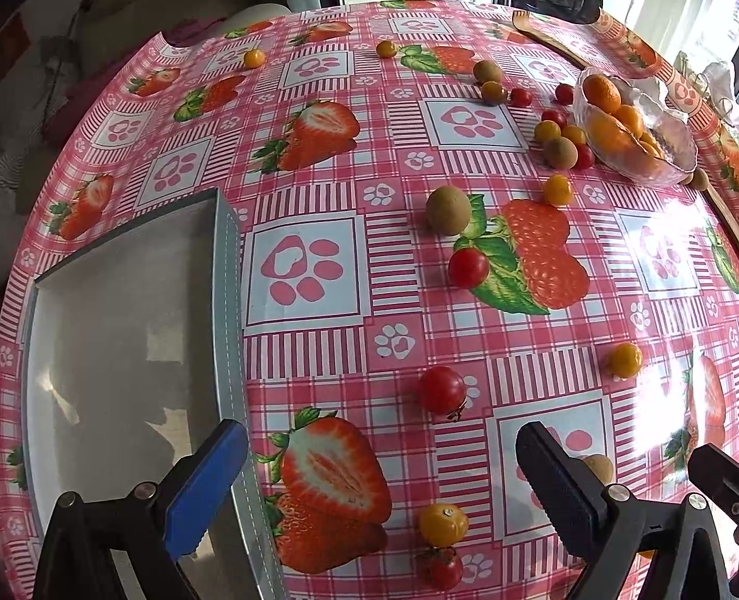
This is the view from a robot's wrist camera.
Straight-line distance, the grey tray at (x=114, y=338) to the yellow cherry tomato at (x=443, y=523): 22.7 cm.
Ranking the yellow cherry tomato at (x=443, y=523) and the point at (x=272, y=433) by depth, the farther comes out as the point at (x=272, y=433).
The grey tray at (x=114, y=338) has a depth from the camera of 17.1 cm.
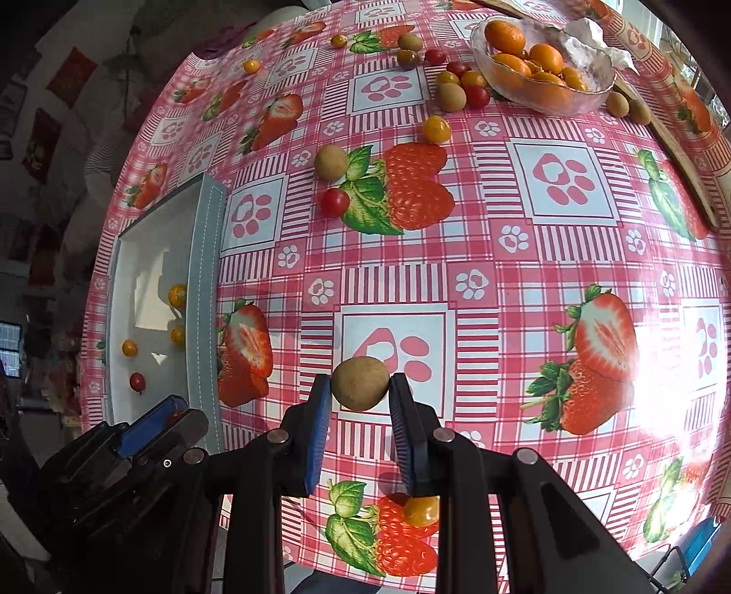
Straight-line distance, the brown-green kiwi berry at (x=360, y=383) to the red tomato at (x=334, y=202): 12.3 cm.
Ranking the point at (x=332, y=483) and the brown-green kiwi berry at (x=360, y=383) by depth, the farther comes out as the point at (x=332, y=483).
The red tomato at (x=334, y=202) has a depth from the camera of 17.7 cm.
